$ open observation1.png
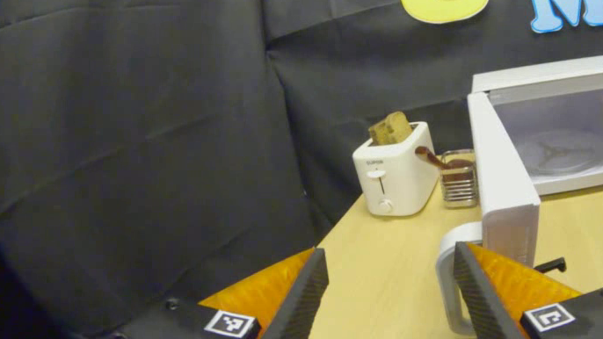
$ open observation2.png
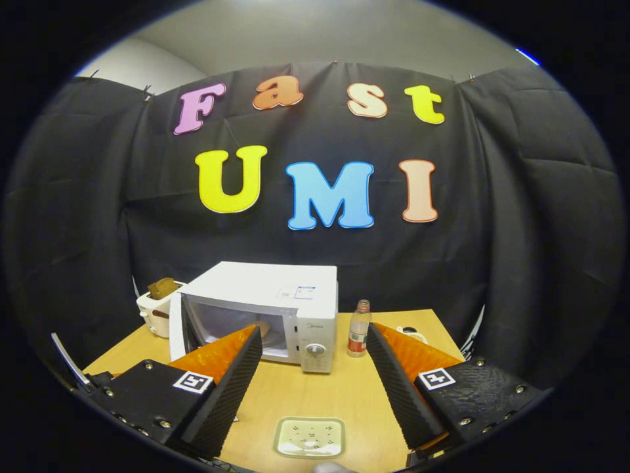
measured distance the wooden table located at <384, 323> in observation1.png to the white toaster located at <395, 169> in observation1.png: 13 in.
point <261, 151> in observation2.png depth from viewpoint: 31 in.
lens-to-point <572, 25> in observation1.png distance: 17 in.
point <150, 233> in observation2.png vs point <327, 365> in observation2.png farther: Point <150, 233> in observation2.png.
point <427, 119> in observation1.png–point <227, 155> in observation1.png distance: 25 in.
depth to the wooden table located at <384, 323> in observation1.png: 13 in.
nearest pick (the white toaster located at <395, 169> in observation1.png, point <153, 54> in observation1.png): The white toaster located at <395, 169> in observation1.png.
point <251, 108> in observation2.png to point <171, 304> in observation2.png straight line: 36 in.
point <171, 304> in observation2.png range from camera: 16 in.
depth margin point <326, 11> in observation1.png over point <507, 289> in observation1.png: 29 in.
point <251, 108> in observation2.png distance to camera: 30 in.
